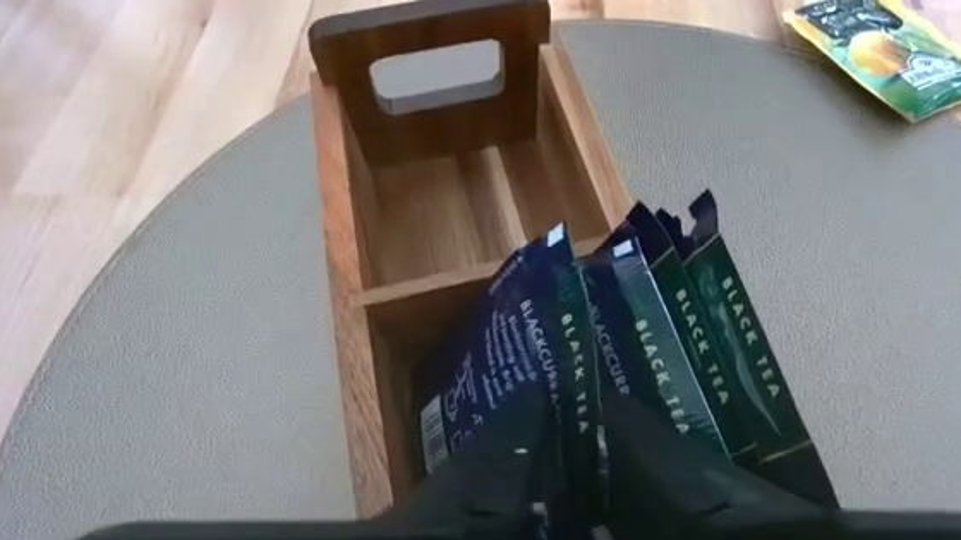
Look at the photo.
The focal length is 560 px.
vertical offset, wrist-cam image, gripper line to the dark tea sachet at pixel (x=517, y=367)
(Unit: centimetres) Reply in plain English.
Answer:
In gripper coordinates, the vertical delta from the gripper's pointing axis to the dark tea sachet at pixel (x=517, y=367) is 0.8 cm up.
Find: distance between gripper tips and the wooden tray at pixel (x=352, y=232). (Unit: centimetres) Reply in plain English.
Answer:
The wooden tray at pixel (x=352, y=232) sits 7.1 cm from the gripper's fingertips.
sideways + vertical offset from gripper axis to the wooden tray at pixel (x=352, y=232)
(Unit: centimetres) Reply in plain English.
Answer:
The sideways and vertical offset from the gripper's axis to the wooden tray at pixel (x=352, y=232) is 5.2 cm left and 2.5 cm up.
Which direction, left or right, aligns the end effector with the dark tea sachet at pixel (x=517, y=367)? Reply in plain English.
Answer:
For alignment with the dark tea sachet at pixel (x=517, y=367), the direction of travel is left.
